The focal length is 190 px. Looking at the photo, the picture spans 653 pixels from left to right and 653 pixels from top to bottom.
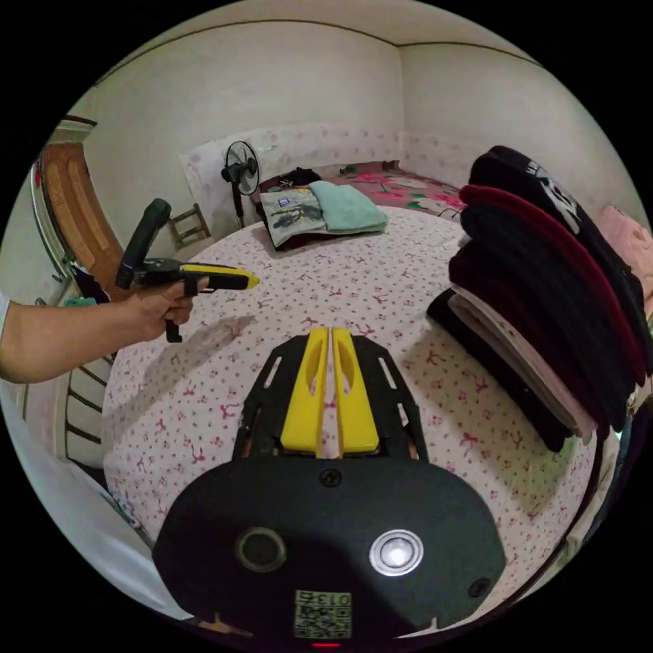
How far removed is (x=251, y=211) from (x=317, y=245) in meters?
1.505

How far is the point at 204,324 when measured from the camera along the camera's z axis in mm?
360

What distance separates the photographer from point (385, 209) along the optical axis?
67.4 cm

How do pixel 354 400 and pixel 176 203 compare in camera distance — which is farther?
pixel 176 203

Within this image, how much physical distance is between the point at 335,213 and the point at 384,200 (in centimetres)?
74.2

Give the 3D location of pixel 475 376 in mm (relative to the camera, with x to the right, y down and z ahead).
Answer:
(238, 71, 247)

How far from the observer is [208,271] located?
0.729 ft

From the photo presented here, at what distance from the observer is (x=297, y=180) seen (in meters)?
1.388

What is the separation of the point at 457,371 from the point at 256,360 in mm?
326

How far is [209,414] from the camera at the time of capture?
24.6 centimetres

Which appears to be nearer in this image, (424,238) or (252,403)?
(252,403)

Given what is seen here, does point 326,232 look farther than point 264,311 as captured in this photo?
Yes

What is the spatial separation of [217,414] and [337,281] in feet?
1.105

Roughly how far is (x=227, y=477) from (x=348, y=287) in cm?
37.8

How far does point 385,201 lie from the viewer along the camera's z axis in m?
0.954

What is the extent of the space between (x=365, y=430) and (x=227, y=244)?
0.742 m

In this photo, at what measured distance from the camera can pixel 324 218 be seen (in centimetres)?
47.6

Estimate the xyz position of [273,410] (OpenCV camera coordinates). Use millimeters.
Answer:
(-21, 31, 69)

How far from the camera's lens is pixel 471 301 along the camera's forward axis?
0.684 ft

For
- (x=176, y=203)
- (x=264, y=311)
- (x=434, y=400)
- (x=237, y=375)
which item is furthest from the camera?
(x=176, y=203)

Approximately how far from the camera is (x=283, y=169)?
55.80 inches

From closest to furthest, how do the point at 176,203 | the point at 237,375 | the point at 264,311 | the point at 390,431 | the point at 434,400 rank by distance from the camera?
1. the point at 390,431
2. the point at 434,400
3. the point at 237,375
4. the point at 264,311
5. the point at 176,203

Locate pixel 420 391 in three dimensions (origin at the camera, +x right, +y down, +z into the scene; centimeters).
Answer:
(13.4, 8.5, 24.7)
